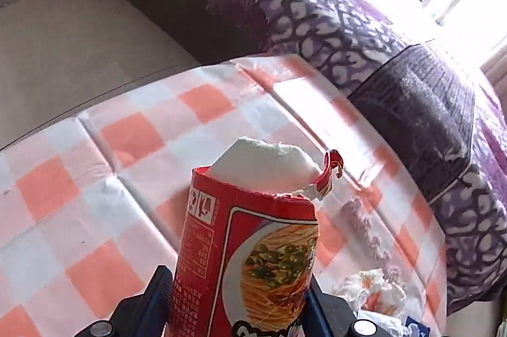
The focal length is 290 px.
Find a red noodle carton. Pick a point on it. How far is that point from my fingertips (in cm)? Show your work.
Where the fingertips would meet: at (232, 277), depth: about 13.1 cm
Red noodle carton: at (248, 245), depth: about 8.2 cm
Forward = object depth - fingertip depth = 8.2 - 13.1 = -4.9 cm
Right of the fingertips: about 0.4 cm
Down from the fingertips: about -2.2 cm
Straight-line distance = sqrt(forward^2 + right^2 + down^2) = sqrt((-4.9)^2 + 0.4^2 + (-2.2)^2) = 5.4 cm
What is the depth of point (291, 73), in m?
0.468
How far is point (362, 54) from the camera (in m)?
0.474
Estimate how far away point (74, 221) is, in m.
0.255
